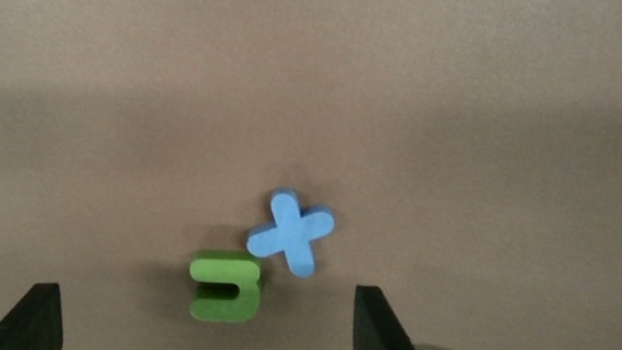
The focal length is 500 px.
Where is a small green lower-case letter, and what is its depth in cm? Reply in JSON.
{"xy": [227, 296], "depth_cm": 17.1}
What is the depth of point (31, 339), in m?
0.129
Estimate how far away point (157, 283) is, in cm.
17.7
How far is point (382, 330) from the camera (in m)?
0.123
